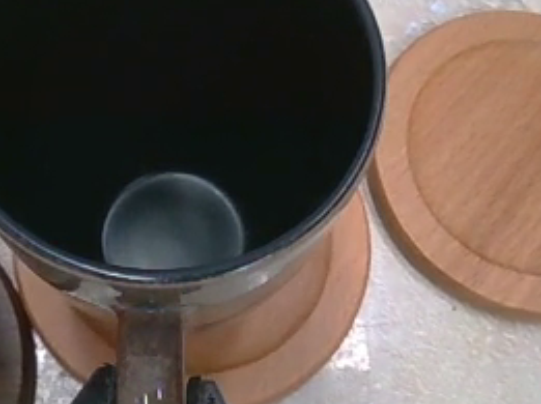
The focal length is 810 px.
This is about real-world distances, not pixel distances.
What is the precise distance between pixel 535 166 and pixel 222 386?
0.340ft

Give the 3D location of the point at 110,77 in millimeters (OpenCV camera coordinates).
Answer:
(-32, -24, 160)

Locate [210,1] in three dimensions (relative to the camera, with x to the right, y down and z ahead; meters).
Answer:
(-0.011, -0.036, 0.149)

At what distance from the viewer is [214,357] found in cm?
19.2

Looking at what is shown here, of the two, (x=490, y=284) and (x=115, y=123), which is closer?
(x=115, y=123)

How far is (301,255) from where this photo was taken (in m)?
0.118

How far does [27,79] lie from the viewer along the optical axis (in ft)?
0.459

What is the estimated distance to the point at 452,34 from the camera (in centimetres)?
23.6

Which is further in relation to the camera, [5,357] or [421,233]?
[421,233]

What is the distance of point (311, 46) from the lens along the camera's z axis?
141mm

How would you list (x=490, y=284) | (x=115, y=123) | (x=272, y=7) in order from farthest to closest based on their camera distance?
1. (x=490, y=284)
2. (x=115, y=123)
3. (x=272, y=7)

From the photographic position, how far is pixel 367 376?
203mm

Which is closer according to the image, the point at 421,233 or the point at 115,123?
the point at 115,123

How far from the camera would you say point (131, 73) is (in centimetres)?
16.3

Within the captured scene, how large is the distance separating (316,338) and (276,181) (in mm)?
48

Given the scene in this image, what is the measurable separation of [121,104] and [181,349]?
0.067 meters

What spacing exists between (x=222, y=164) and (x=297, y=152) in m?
0.034

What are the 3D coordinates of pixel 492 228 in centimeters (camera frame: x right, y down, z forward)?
(5.7, 0.7, 21.6)

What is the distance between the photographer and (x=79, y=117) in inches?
6.36

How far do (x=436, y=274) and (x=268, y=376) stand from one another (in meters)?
0.052

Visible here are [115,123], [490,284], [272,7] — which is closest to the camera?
[272,7]

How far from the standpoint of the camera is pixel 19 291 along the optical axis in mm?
195

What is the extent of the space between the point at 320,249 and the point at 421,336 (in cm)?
3.5
